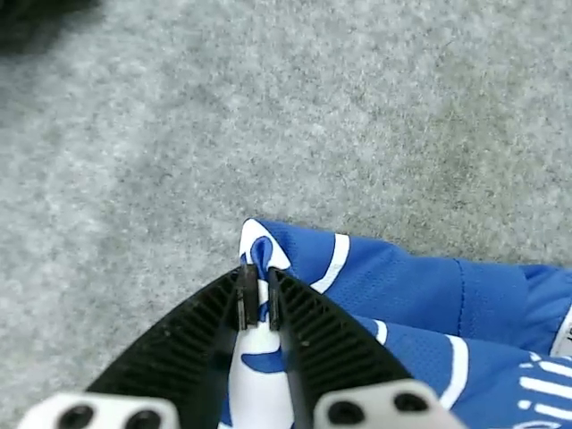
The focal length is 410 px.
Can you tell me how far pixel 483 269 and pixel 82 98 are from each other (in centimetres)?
14.2

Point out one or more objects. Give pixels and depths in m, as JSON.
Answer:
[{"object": "blue shirt", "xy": [429, 296], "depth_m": 0.129}]

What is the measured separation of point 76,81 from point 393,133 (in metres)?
0.110

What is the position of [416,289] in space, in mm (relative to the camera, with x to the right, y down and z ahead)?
(45, 25, 129)

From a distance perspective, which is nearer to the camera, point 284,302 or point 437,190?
point 284,302

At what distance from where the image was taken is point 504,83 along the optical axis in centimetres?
15.7

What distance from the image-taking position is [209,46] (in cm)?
13.8

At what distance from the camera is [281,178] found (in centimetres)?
14.1

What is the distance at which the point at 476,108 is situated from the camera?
0.508 ft

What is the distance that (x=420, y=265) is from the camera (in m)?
0.131

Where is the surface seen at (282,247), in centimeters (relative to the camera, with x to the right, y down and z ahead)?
(0.3, 1.2, 13.0)

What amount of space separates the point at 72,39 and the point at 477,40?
0.477 feet

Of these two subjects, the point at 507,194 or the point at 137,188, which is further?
the point at 507,194

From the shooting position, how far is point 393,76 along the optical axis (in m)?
0.150

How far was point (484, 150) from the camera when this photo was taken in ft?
0.508

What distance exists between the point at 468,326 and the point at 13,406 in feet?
0.478

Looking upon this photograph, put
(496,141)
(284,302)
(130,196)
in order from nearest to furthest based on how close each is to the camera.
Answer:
(284,302) < (130,196) < (496,141)

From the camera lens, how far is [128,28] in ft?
0.442
